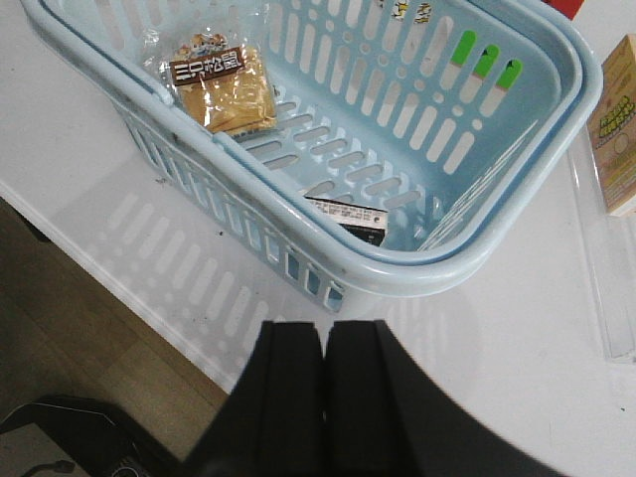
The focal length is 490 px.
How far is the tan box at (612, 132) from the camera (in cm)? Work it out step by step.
True span ≈ 16.4 cm
Edges: (612, 52), (612, 215)
Span in pixels = 215 - 52 = 163 px
Distance = focal length * true span / span in pixels = 490 * 16.4 / 163 = 49.3 cm
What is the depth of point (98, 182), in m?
0.436
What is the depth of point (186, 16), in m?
0.407
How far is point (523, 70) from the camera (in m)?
0.334
